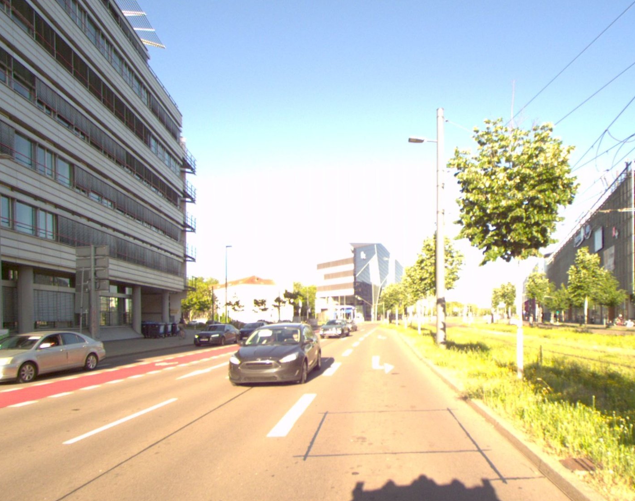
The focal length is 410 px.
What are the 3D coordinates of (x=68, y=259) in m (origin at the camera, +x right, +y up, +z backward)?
(-13.49, -0.77, -24.93)

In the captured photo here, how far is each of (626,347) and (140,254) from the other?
32.8 m

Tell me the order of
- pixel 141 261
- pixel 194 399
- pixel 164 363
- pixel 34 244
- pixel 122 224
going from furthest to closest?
pixel 141 261 → pixel 122 224 → pixel 34 244 → pixel 164 363 → pixel 194 399

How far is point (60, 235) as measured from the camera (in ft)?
80.6

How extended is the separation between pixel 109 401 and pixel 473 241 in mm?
8761

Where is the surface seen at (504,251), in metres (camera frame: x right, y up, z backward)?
(3.97, -0.02, -8.34)

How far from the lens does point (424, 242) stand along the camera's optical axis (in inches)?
782

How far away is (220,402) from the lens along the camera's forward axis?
28.0 ft

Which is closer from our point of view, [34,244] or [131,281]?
[34,244]

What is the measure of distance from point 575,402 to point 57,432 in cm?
908

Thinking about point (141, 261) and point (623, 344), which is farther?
point (141, 261)

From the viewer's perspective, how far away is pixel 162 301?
45804 millimetres

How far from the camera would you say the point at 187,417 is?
7317 mm

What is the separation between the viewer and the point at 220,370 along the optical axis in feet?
46.1

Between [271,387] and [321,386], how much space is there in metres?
1.51

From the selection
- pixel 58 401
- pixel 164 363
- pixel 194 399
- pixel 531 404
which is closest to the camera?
pixel 531 404

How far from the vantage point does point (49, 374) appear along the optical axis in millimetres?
13239

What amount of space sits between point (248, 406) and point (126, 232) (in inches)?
1060

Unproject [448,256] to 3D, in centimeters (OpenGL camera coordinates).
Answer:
(641, -29, -1940)

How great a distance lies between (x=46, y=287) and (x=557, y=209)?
2582 cm

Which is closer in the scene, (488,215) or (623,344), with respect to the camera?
(488,215)

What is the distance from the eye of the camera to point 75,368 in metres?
14.4

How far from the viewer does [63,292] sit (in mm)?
25973
